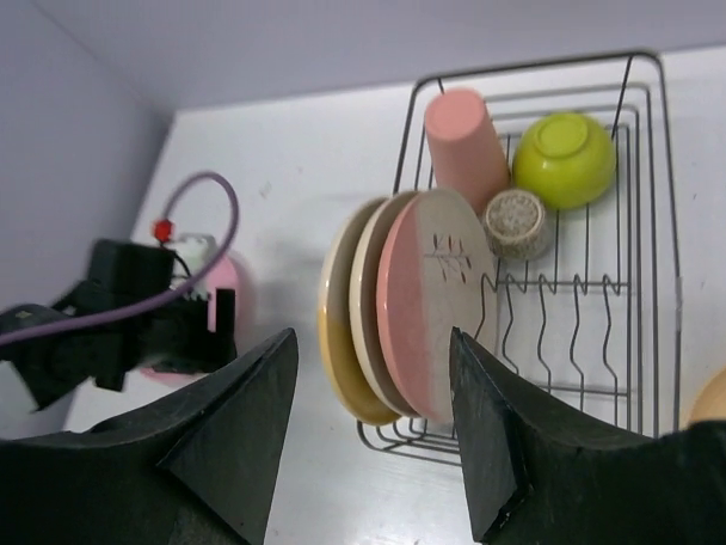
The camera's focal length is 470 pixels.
If the camera had to face away from the rack located at (589, 319), which way would it rotate, right or left?

Left.

To find the rack located at (589, 319) in a copy of this photo rotated 180 degrees, should you look on the left or right?

Left.

